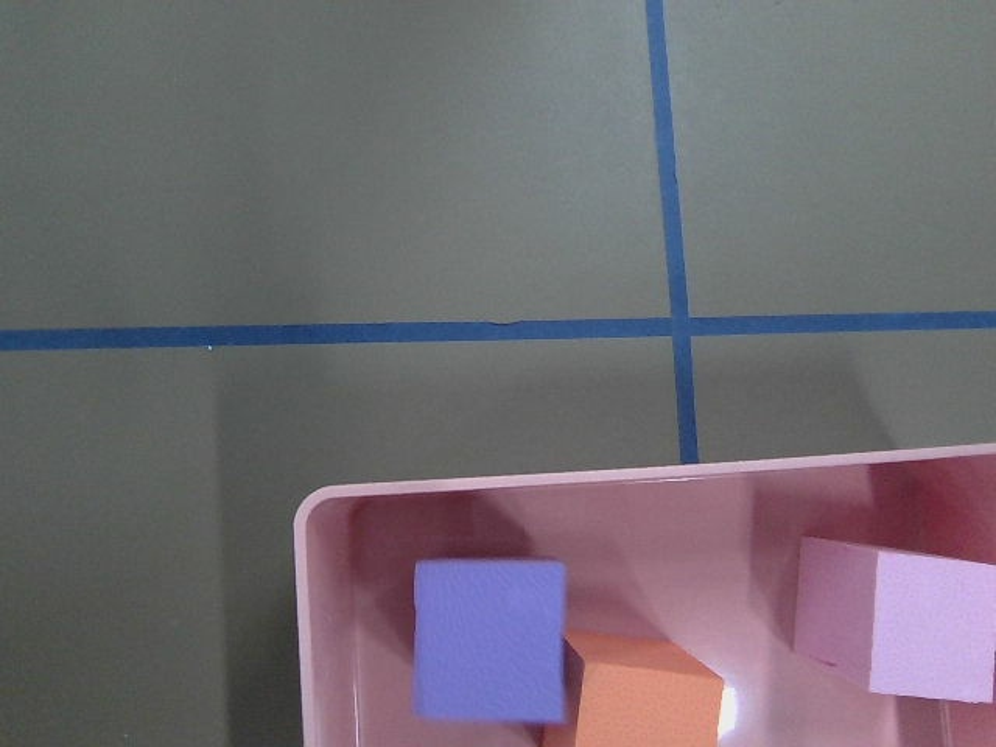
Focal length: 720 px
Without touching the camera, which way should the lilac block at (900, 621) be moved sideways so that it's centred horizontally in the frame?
Left
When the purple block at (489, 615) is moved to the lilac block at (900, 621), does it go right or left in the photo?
Right
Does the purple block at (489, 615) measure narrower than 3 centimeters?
No
